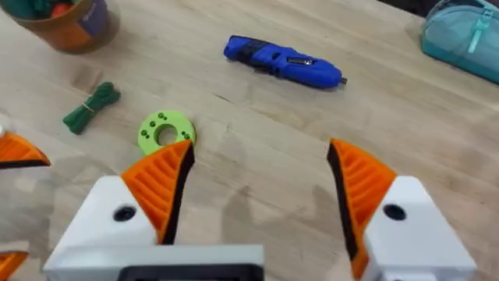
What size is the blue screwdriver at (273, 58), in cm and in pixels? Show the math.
Real span ≈ 22.0 cm
Endpoints: (226, 45), (346, 80)
Span in pixels = sqrt((346 - 226)^2 + (80 - 45)^2) = 125 px
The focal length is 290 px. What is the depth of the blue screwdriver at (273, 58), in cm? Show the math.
Distance from the camera = focal length * real span / span in pixels = 290 * 22.0 / 125 = 51.0 cm
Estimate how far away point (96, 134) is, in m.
0.480
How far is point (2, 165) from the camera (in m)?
0.292
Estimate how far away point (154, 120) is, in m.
0.468
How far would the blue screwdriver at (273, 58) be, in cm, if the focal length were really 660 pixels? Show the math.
Distance from the camera = focal length * real span / span in pixels = 660 * 22.0 / 125 = 116.2 cm
